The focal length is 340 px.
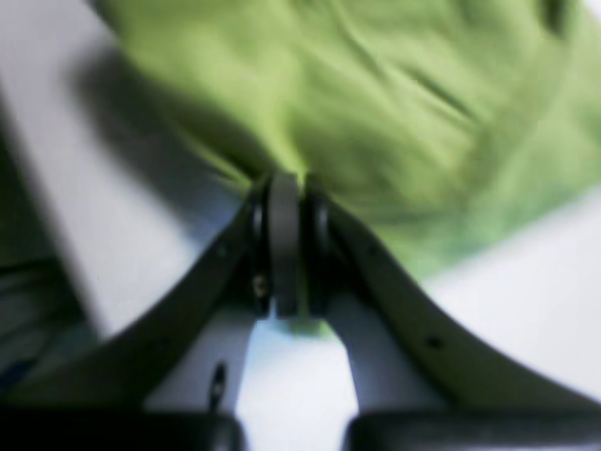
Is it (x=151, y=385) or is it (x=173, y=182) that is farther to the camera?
(x=173, y=182)

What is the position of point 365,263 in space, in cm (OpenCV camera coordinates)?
(1.5, 0.9, 7.9)

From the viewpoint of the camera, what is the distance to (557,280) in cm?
20.9

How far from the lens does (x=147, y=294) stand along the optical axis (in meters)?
0.182

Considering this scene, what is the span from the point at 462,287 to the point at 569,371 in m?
0.097

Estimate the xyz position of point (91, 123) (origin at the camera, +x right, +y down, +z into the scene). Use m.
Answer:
(-0.105, -0.051, 0.170)

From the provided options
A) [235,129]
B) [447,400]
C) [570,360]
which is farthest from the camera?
[570,360]

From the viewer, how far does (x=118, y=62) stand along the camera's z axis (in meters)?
0.169

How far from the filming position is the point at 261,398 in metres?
0.193

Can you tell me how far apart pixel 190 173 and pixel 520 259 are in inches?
7.68

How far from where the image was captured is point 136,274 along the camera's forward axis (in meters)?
0.181

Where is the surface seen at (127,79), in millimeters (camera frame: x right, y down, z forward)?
(-86, -73, 170)

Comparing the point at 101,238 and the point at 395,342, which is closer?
the point at 395,342

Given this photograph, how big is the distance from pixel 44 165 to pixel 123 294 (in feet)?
0.247

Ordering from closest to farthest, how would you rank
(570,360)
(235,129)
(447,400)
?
(447,400) < (235,129) < (570,360)

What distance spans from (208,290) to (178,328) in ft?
0.040

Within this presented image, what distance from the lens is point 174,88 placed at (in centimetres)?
14.1

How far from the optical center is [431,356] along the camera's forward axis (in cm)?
5.4

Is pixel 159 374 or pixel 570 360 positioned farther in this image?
pixel 570 360

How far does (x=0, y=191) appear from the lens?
31.95 inches

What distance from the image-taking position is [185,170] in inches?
7.00

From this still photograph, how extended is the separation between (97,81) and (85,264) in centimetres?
9.3

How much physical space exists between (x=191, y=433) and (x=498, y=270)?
0.211 metres
